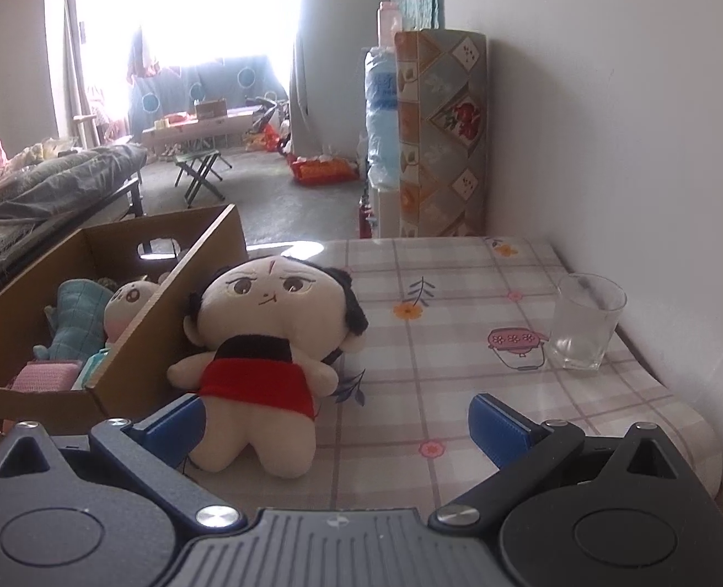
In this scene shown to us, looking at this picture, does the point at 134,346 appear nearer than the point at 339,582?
No

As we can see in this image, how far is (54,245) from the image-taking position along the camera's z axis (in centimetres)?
94.5

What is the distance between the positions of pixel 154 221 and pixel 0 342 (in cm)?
28.1

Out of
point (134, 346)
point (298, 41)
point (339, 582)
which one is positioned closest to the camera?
point (339, 582)

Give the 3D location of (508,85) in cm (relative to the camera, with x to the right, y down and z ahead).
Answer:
(30.4, -42.5, 72.9)

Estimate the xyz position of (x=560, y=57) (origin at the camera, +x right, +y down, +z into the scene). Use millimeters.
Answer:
(311, -364, 508)

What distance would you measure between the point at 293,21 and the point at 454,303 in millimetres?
2629

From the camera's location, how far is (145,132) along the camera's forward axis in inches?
90.10

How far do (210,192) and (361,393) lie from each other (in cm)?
235.7

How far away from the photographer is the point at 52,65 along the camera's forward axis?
6.919 feet

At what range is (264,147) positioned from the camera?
343.2 centimetres

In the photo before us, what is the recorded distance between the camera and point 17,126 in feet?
7.186

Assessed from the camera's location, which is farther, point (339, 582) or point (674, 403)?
point (674, 403)

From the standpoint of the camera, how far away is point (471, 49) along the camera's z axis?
71.1cm

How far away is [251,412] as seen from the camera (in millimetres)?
284

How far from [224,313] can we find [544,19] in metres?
0.660

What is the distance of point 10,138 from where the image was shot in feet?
7.236

